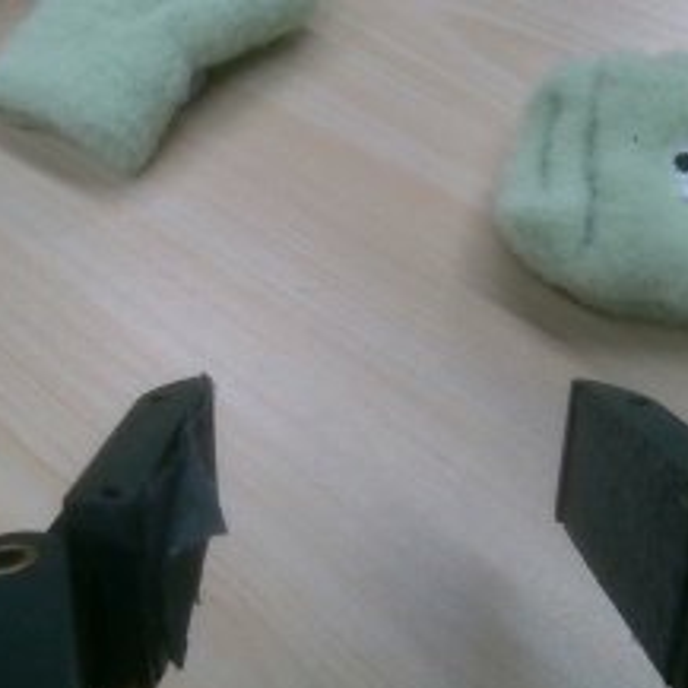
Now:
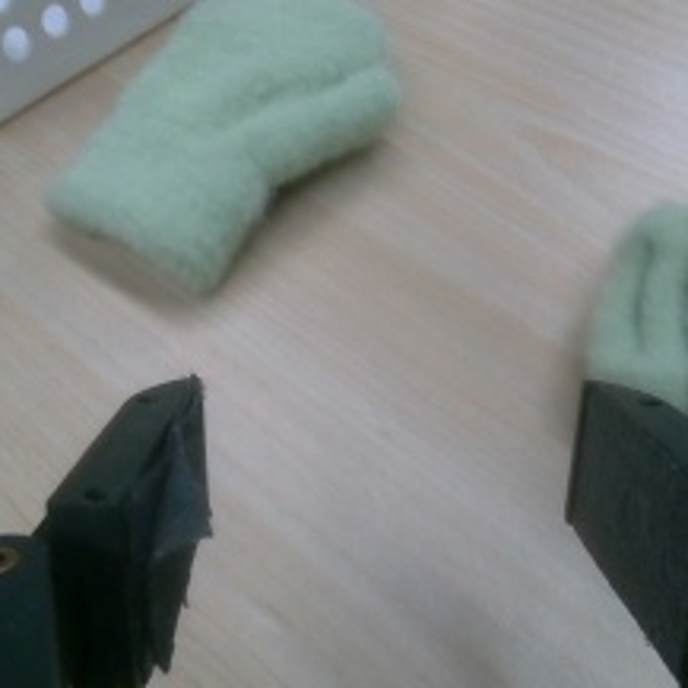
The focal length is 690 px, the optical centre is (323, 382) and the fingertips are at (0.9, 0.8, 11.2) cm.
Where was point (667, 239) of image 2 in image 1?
[571, 91]
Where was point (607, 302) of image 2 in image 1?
[515, 155]
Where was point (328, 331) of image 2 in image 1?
[251, 202]
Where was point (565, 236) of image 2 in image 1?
[483, 108]
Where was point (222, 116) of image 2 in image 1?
[144, 1]
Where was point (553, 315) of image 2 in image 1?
[467, 179]
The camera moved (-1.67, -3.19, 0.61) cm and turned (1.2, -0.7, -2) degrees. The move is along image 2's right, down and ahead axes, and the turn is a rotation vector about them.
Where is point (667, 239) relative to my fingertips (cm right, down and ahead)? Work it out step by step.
Same point in image 1: (571, 91)
Lens distortion: small
Without the rotation = (571, 91) rotated by (-1.2, 0.7, 2) degrees = (588, 116)
Disparity in y = 116 - 239 = -123 px
Pixels from centre = 116 - 382 = -266 px
Depth = (focal length · move down - pixels from centre · move ahead) / disparity = (690 · (-3.19) - (-266) · 0.61) / (-123) = (-2201.1 - (-162.26)) / (-123) = -2038.84 / (-123) = 16.6 cm
Right of the camera = (x - centre x) · depth / focal length = (667 - 323) · 16.6 / 690 = 8.3 cm
Down from the camera = (y - centre y) · depth / focal length = (239 - 382) · 16.6 / 690 = -3.4 cm
From the fingertips = (right, down, depth) - fingertips = (8.3, -3.4, 16.6) - (0.9, 0.8, 11.2) = (7.4, -4.2, 5.4) cm
Between the fingers? no
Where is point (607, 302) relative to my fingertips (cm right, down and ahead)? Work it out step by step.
Same point in image 1: (515, 155)
Lens distortion: small
Without the rotation = (515, 155) rotated by (-1.2, 0.7, 2) degrees = (530, 177)
Disparity in y = 177 - 302 = -125 px
Pixels from centre = 177 - 382 = -205 px
Depth = (focal length · move down - pixels from centre · move ahead) / disparity = (690 · (-3.19) - (-205) · 0.61) / (-125) = (-2201.1 - (-125.05)) / (-125) = -2076.05 / (-125) = 16.6 cm
Right of the camera = (x - centre x) · depth / focal length = (607 - 323) · 16.6 / 690 = 6.8 cm
Down from the camera = (y - centre y) · depth / focal length = (302 - 382) · 16.6 / 690 = -1.9 cm
From the fingertips = (right, down, depth) - fingertips = (6.8, -1.9, 16.6) - (0.9, 0.8, 11.2) = (5.9, -2.7, 5.4) cm
Between the fingers? no
